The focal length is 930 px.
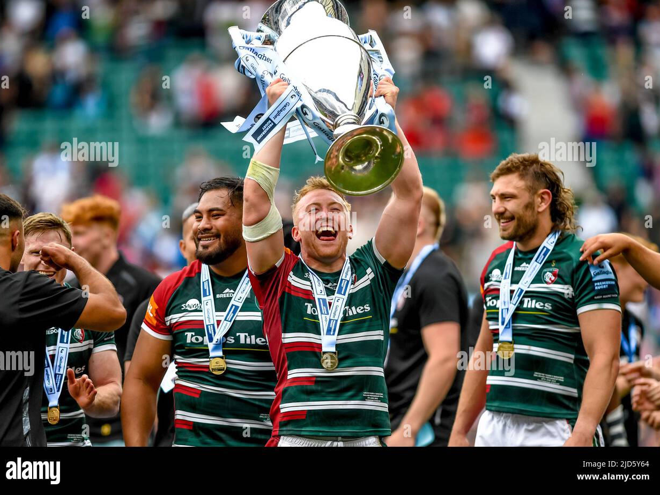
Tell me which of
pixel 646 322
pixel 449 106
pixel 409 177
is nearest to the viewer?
pixel 409 177

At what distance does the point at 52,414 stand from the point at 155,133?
433 inches

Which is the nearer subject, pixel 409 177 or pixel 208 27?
pixel 409 177

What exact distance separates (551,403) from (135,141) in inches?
459

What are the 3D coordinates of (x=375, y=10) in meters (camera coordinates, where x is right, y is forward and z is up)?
(0.82, 17.02, 4.33)

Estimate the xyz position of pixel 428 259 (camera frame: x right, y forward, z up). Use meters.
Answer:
(0.63, 5.98, -0.08)

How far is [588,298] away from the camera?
14.6 feet

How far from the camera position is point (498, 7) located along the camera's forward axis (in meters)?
17.2

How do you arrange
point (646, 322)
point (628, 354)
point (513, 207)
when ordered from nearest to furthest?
point (513, 207)
point (628, 354)
point (646, 322)

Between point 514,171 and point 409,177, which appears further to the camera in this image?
point 514,171

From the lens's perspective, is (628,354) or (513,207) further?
(628,354)

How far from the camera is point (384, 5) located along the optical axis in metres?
17.2

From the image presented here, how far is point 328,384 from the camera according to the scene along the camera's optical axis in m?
3.87

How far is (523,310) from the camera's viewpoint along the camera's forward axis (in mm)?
4628

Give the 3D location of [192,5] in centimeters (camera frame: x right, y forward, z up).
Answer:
(-251, 1702, 443)

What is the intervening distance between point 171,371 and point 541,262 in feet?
6.85

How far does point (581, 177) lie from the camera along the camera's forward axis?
1507cm

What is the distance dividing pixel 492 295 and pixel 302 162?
9.98 m

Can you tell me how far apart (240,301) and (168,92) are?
1177cm

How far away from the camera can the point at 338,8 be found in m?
4.20

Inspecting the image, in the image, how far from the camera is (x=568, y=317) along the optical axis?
179 inches

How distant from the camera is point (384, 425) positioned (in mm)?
3934

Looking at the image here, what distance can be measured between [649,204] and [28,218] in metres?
11.4
